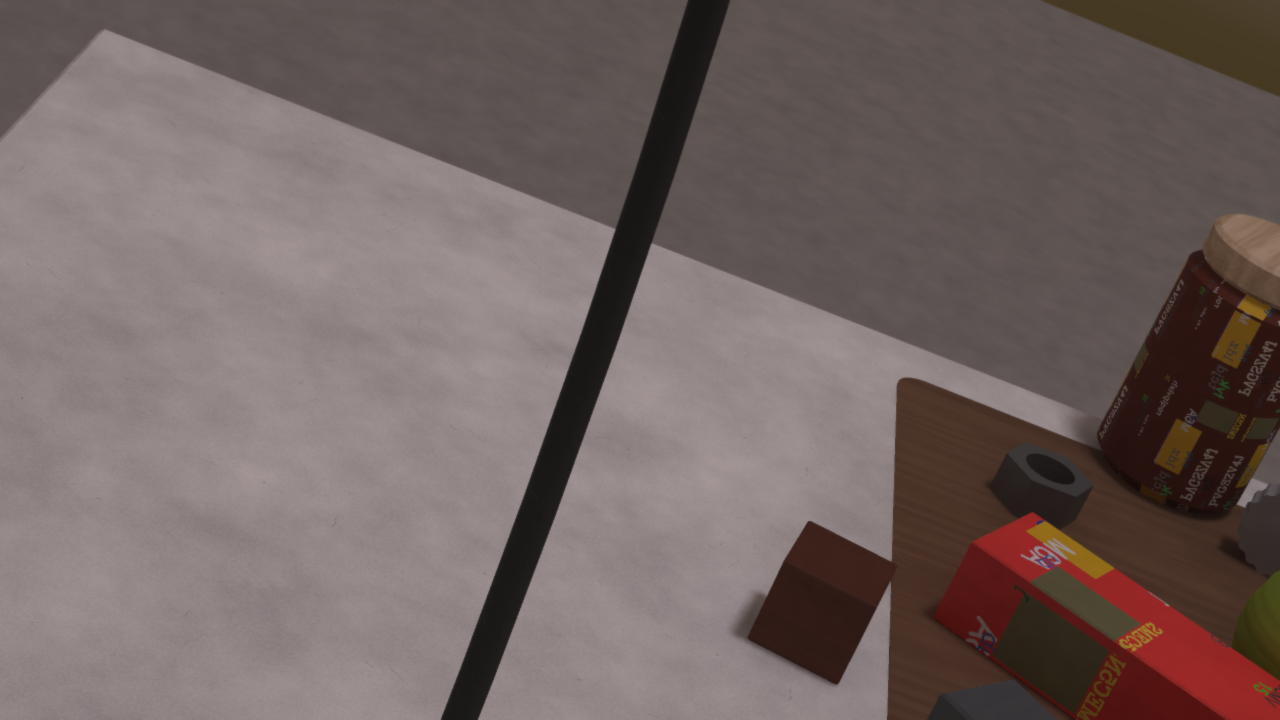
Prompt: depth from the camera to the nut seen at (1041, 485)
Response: 98.1 centimetres

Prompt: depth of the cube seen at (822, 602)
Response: 82.4 centimetres

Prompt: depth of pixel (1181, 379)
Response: 102.5 centimetres

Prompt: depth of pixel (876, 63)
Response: 459.2 centimetres

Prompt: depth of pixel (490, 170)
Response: 353.5 centimetres

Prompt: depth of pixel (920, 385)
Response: 106.2 centimetres

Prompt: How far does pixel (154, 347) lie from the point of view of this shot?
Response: 85.9 centimetres

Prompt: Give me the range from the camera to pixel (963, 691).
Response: 78.6 centimetres

